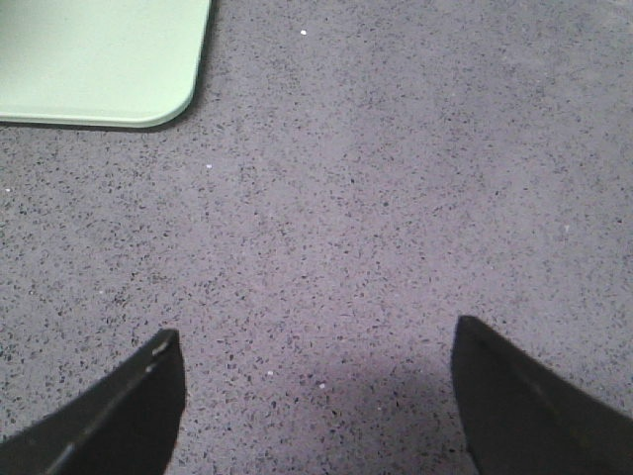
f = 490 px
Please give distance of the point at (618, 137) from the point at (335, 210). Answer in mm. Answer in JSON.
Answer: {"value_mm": 207}
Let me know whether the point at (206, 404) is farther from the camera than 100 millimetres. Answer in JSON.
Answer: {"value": true}
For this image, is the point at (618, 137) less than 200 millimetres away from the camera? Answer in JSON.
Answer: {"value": false}
